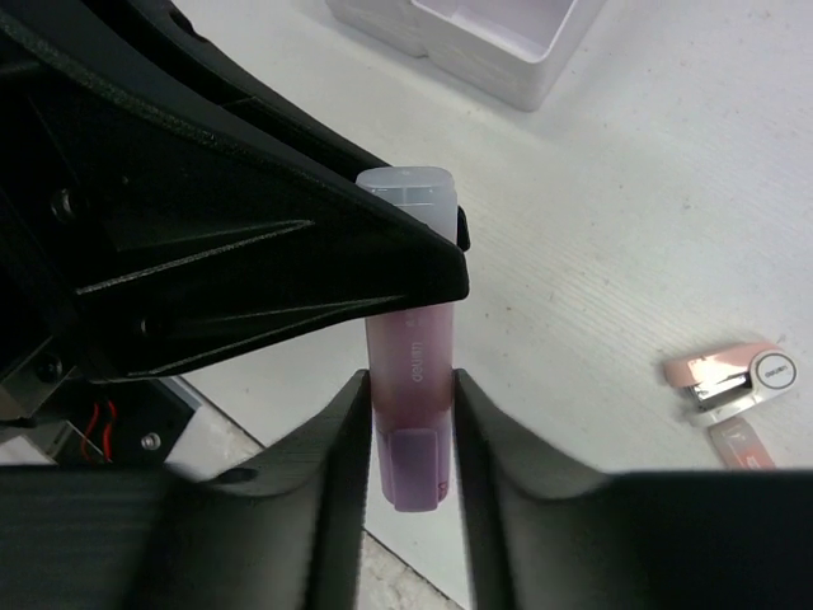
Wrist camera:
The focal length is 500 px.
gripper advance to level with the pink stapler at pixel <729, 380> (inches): 3.0
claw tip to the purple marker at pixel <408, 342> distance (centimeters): 2.6
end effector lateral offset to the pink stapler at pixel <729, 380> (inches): 7.4 to the right
